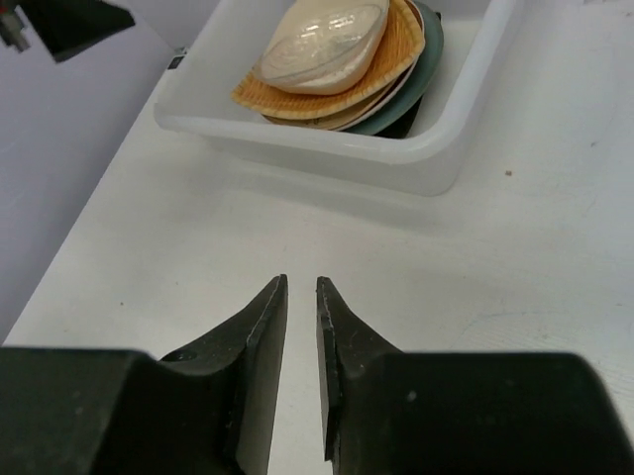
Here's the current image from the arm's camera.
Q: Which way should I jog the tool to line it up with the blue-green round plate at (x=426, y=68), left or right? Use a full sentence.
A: The blue-green round plate at (x=426, y=68) is positioned to the gripper's right.
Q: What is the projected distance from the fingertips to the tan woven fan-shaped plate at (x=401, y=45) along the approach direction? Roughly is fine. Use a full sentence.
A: Along the tool axis, the tan woven fan-shaped plate at (x=401, y=45) sits beyond the tool tip by 0.33 m.
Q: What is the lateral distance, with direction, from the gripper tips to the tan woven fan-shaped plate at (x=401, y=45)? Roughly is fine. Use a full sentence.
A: Compared with the fingertips, the tan woven fan-shaped plate at (x=401, y=45) sits off to the side by 0.09 m right.
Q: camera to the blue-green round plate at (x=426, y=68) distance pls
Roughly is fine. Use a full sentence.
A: From the viewpoint of this photo, the blue-green round plate at (x=426, y=68) is 0.41 m away.
